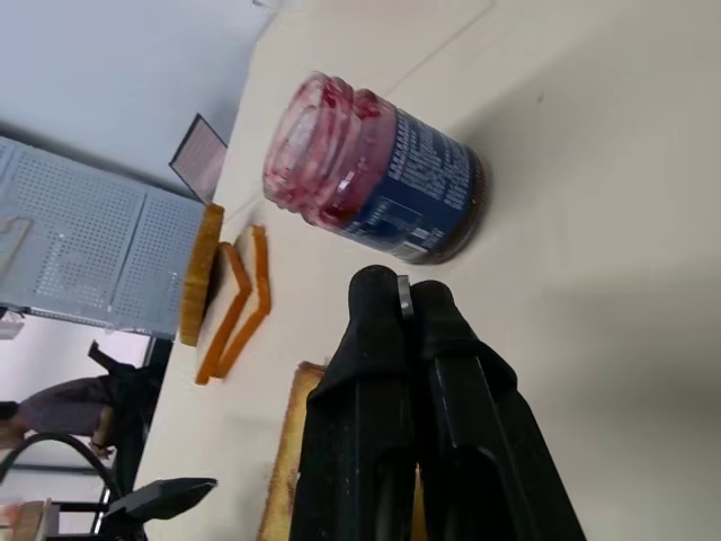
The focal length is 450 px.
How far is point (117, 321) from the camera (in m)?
1.358
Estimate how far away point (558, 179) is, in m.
0.163
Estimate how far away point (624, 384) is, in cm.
12.4
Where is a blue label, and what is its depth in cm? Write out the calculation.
Pixel: (419, 203)
Edge pixels: (391, 251), (444, 135)
Apparent size = sqrt((444 - 391)^2 + (251 - 135)^2) = 128 px
True size ≈ 5.0 cm
Depth = focal length * true size / apparent size = 450 * 5.0 / 128 = 17.6 cm
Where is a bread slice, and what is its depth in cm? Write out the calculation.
Pixel: (229, 293)
Edge pixels: (212, 374), (237, 252)
Apparent size = sqrt((237 - 212)^2 + (374 - 252)^2) = 125 px
True size ≈ 11.6 cm
Depth = focal length * true size / apparent size = 450 * 11.6 / 125 = 41.8 cm
